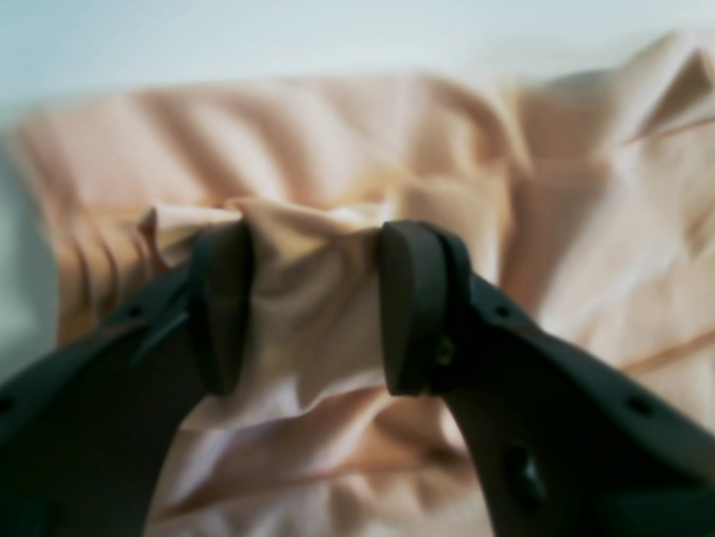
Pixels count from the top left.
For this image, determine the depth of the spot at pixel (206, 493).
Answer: The camera sees the spot at pixel (206, 493) at a depth of 10.4 cm.
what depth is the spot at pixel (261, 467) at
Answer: From the viewpoint of this photo, the spot at pixel (261, 467) is 10.8 cm away.
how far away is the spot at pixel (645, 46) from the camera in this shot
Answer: The distance between the camera and the spot at pixel (645, 46) comes out to 15.3 cm.
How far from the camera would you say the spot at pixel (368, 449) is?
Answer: The depth of the spot at pixel (368, 449) is 11.8 cm.
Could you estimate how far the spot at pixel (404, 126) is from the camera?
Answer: The scene depth at the spot at pixel (404, 126) is 12.2 cm.
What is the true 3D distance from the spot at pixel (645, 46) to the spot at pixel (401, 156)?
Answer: In the real scene, the spot at pixel (645, 46) and the spot at pixel (401, 156) are separated by 10.6 cm, point to point.
